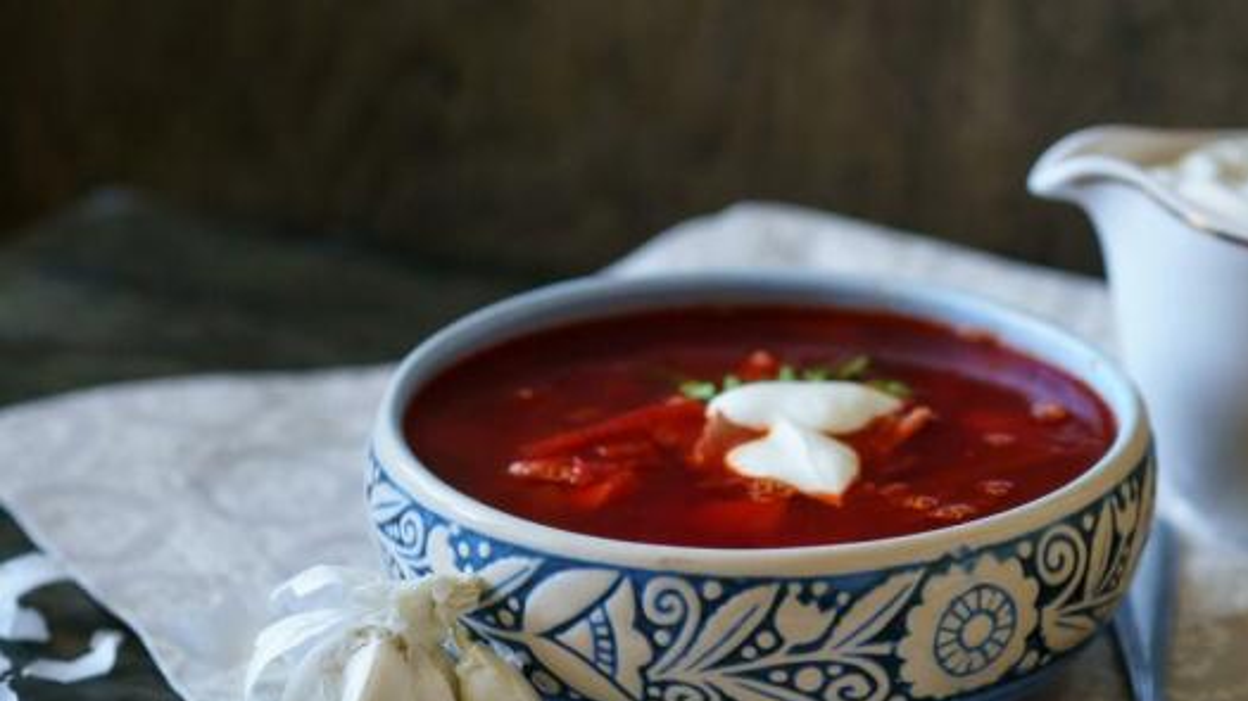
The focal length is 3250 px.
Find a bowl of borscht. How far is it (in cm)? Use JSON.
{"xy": [766, 507], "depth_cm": 68.3}
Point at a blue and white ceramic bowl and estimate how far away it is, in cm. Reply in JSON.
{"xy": [780, 602], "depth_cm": 64.8}
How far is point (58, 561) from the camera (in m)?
0.782
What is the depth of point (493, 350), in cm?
76.8
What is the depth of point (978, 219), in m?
1.035
